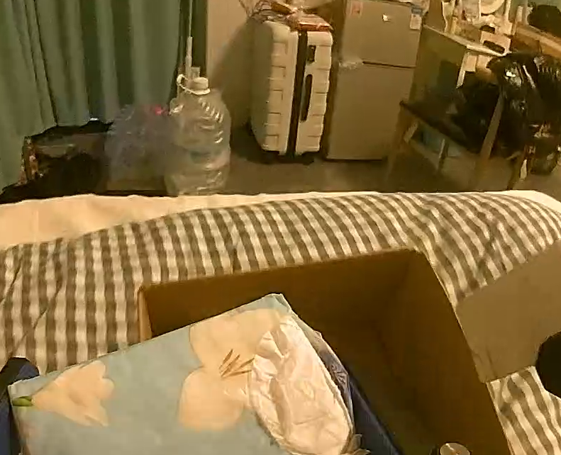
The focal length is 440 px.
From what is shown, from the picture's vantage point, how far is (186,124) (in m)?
1.60

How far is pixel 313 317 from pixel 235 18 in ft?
6.60

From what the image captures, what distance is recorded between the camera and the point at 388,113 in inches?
81.05

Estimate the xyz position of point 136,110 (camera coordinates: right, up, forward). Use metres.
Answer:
(-0.635, 0.538, 1.858)

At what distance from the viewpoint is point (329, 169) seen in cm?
210.0

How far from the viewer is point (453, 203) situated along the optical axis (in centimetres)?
52.6

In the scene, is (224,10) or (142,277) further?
(224,10)

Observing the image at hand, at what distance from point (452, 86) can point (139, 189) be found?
165.1 cm

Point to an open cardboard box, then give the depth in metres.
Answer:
[435,324], 0.325 metres

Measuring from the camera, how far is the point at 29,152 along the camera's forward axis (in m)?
1.75

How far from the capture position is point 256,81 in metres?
2.02

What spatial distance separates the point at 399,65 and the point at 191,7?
3.473ft

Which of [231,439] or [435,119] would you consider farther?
[435,119]

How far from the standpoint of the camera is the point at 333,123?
2.02 metres

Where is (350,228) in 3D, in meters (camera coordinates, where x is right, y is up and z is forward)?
(0.080, -0.001, 0.499)

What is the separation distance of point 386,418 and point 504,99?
1529 millimetres

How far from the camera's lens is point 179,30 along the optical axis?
2.05 metres

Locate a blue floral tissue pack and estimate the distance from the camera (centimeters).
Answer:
(180, 438), 8.3 centimeters

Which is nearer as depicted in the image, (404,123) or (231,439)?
(231,439)
